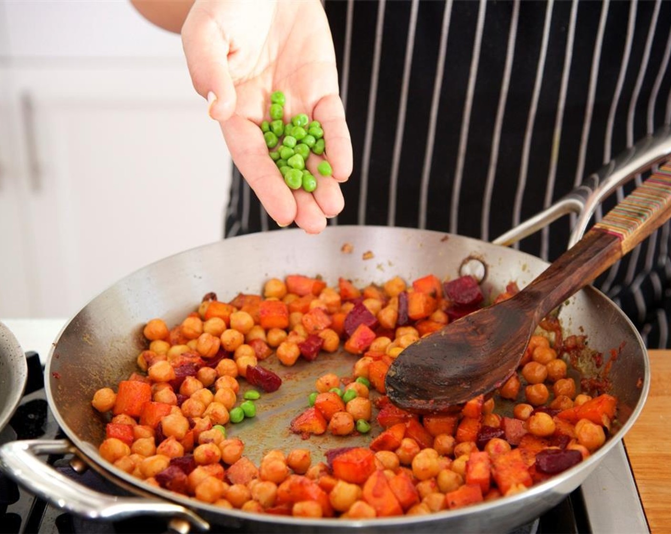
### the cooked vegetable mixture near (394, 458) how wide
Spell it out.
Two hundred ninety millimetres

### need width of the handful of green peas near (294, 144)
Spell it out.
Thirty-four millimetres

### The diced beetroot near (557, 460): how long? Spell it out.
Twenty-three millimetres

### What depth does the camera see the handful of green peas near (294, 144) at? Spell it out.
Six hundred eighty-two millimetres

